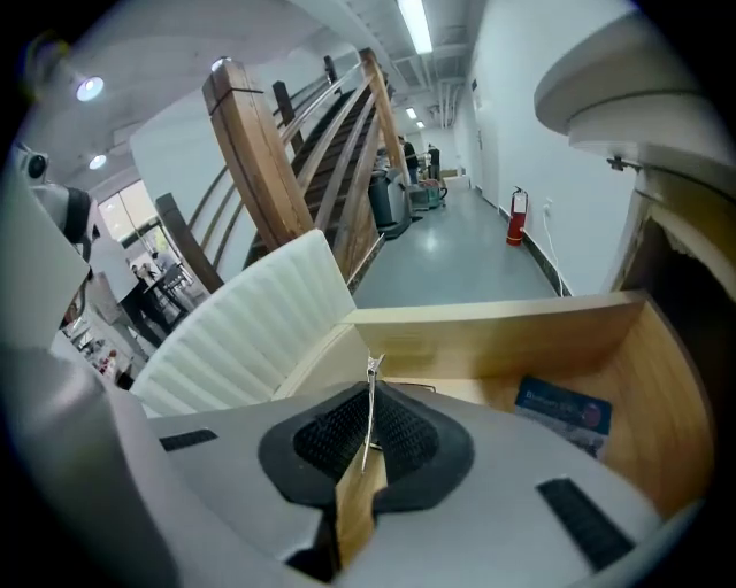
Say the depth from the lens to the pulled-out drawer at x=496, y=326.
0.105 metres, roughly.
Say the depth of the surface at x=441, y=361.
0.144 metres, roughly.
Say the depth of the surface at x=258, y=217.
0.552 metres, roughly.
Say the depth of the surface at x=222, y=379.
0.074 metres, roughly.
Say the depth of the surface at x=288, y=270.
0.103 metres, roughly.
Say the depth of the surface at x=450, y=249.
1.473 metres, roughly.
